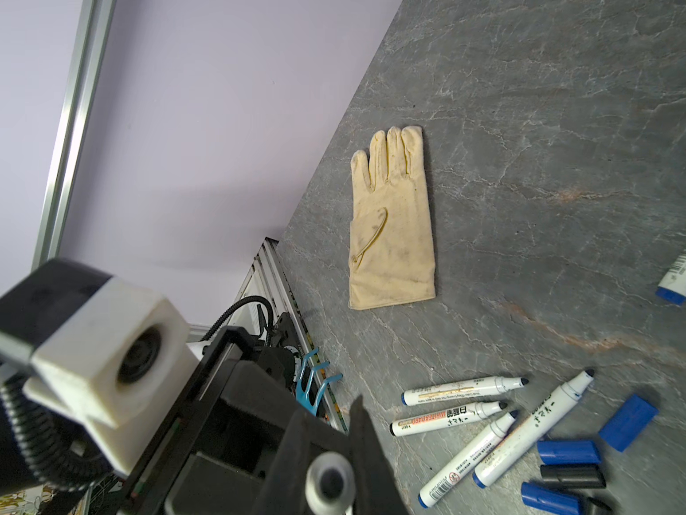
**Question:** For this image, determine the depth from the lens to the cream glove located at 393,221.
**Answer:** 0.393 m

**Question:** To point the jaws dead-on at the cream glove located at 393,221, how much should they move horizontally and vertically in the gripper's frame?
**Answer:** 0.090 m right and 0.050 m down

